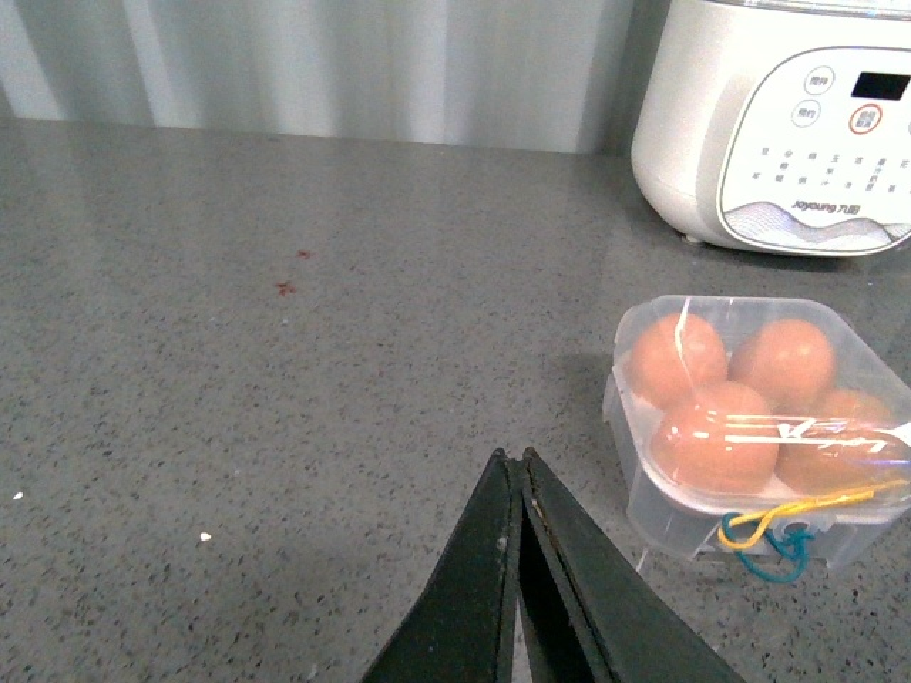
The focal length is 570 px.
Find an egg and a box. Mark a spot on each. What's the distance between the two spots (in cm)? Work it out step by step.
Egg: pixel (678, 355), depth ≈ 22.4 cm
Box: pixel (678, 504), depth ≈ 19.9 cm
Offset across the image ≈ 5.3 cm
Depth offset = 22.4 − 19.9 = 2.5 cm
Straight-line distance = √(offset across the image² + depth offset²) = √(5.3² + 2.5²) = 5.9 cm
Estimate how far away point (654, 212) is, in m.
0.513
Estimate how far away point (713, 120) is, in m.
0.387
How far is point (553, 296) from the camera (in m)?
0.377
